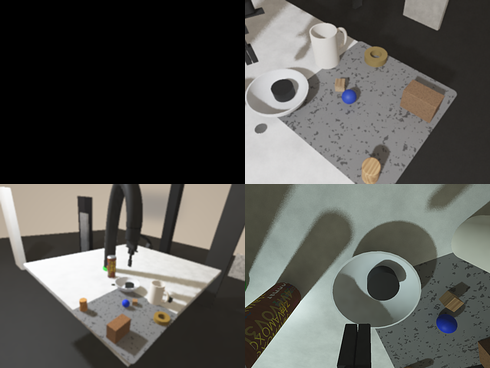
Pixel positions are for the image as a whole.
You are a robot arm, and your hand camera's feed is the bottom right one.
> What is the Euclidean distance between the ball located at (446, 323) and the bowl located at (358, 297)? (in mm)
166 millimetres
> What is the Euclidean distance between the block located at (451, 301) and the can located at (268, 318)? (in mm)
276 millimetres
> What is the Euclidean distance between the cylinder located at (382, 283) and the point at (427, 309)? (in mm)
127 millimetres
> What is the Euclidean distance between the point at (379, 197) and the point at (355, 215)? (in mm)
41 millimetres
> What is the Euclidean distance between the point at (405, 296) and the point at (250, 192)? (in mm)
272 millimetres
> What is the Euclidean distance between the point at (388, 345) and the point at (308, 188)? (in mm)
332 millimetres
